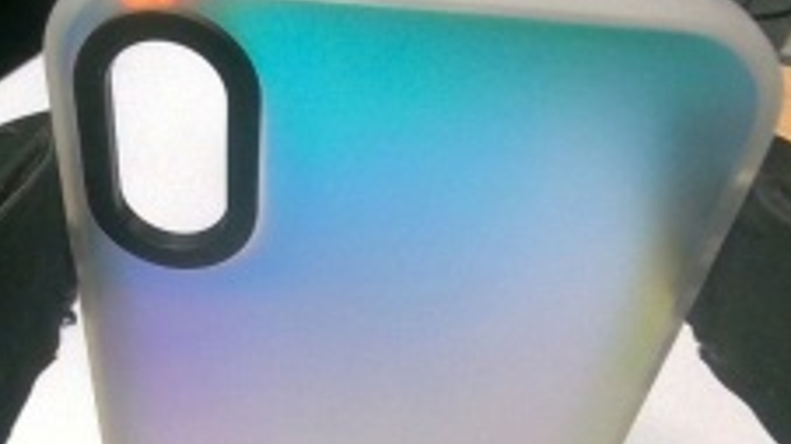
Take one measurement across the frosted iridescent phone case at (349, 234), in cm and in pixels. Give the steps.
True span: about 6.8 cm
Endpoints: (71, 234), (722, 234)
Span in pixels = 722 - 71 = 651 px
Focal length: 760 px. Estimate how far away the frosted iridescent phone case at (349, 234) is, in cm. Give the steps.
Distance = focal length * true span / span in pixels = 760 * 6.8 / 651 = 7.9 cm
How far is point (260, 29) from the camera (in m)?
0.070
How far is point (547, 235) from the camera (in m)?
0.079
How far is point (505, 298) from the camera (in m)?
0.083
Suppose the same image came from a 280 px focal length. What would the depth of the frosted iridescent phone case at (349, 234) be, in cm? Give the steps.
Distance = focal length * true span / span in pixels = 280 * 6.8 / 651 = 2.9 cm
